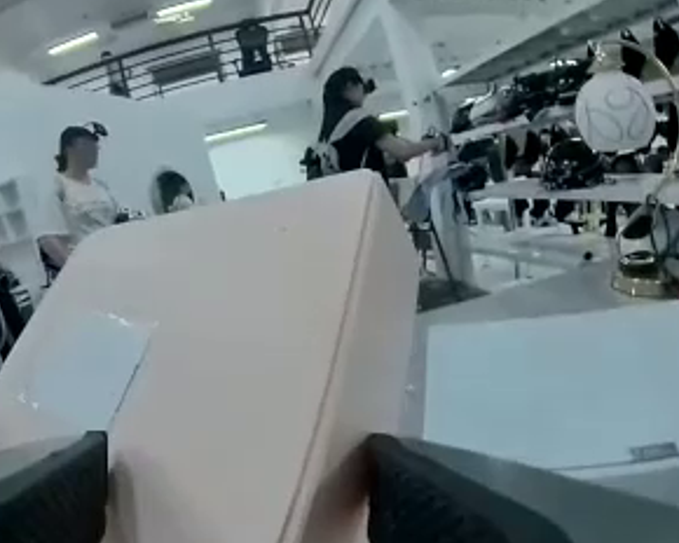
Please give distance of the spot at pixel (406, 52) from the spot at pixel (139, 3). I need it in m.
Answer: Approximately 6.415 m.
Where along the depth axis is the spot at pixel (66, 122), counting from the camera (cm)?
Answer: Somewhere near 267.2 cm.
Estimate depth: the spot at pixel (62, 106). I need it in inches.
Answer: Depth: 103.4 in.
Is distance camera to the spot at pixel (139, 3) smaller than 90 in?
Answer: Nope
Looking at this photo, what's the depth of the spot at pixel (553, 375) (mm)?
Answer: Roughly 298 mm.
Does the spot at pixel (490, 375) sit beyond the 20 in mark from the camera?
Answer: Nope
